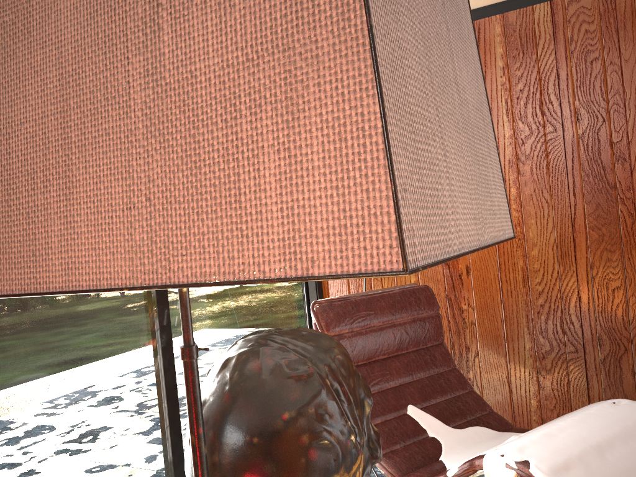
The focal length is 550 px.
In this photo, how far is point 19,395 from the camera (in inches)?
53.1

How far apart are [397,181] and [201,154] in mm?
106

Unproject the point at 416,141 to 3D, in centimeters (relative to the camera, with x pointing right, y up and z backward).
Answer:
(5, 5, -28)

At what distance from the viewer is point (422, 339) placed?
83.0 inches

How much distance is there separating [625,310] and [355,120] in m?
2.28

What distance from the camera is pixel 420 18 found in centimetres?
33

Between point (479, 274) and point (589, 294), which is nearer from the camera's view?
point (589, 294)

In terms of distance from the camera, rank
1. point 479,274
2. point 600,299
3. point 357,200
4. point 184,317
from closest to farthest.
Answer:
point 357,200 < point 184,317 < point 600,299 < point 479,274

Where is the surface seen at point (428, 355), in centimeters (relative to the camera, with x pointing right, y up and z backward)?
(42, -45, -210)

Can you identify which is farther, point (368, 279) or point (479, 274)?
point (368, 279)

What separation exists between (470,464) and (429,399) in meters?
0.56

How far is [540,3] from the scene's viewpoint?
225 cm

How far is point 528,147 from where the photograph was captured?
90.3 inches

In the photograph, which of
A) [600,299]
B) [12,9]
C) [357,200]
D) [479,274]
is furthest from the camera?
[479,274]

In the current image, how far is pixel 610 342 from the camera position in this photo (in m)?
2.19

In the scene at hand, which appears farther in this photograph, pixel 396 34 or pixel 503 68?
pixel 503 68

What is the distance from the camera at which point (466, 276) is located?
2.44 m

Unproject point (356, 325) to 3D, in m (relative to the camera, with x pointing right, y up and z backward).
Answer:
(0.14, -0.31, -1.96)

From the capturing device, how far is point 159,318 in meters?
1.78

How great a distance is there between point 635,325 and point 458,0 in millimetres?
2102

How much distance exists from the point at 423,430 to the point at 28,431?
1174 mm

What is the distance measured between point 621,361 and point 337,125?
2329 millimetres

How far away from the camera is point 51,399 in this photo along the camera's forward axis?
4.68 feet
